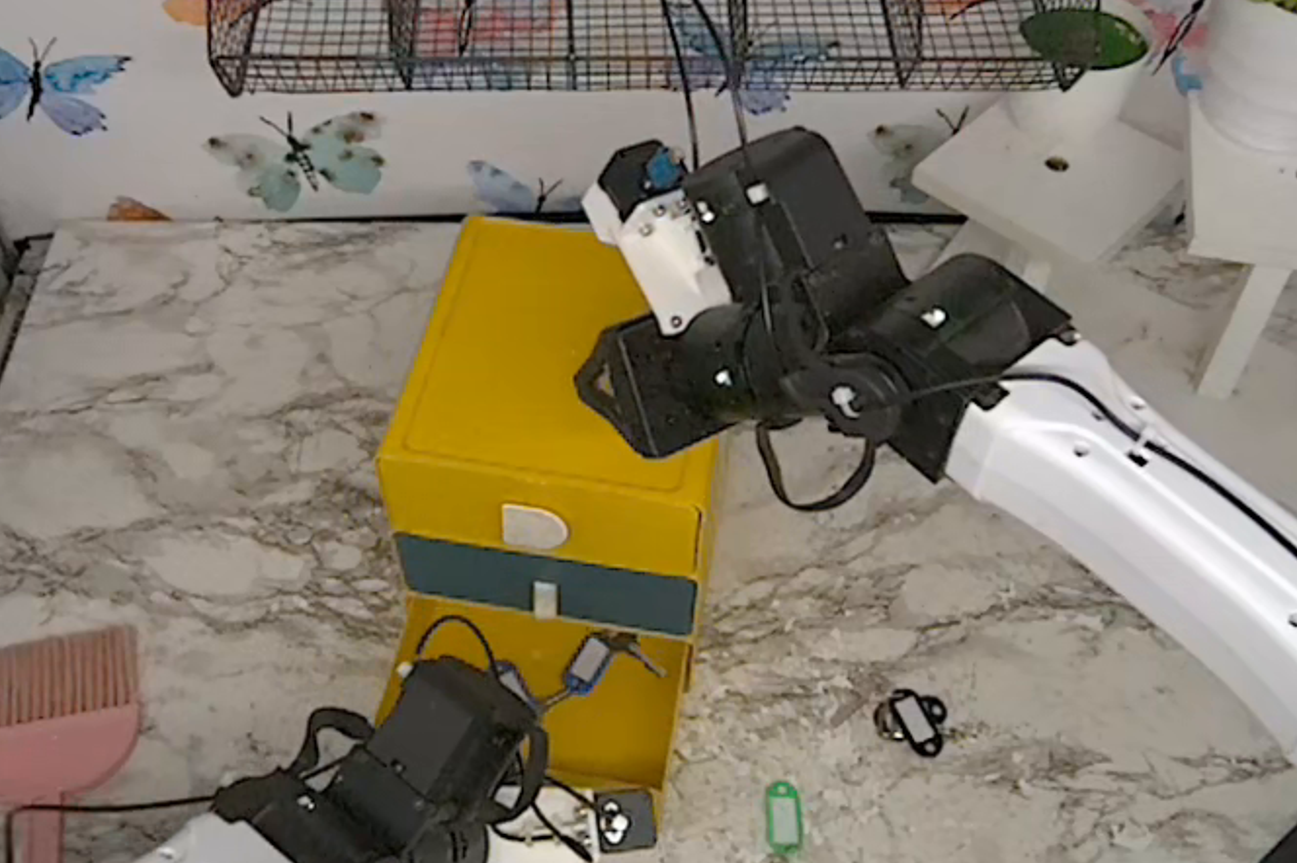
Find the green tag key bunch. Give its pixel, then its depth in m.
(786, 807), 0.928 m
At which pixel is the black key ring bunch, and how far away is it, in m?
(913, 717), 0.963 m
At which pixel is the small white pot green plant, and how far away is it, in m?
(1083, 57), 1.057 m
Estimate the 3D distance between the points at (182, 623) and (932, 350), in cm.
63.7
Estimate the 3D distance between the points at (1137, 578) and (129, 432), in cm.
81.0
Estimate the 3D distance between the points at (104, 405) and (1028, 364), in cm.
79.9
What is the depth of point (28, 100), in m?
1.162
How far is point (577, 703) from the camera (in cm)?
96.7
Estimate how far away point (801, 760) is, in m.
0.949
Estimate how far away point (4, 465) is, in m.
1.099
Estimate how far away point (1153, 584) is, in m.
0.536
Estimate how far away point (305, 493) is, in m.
1.080
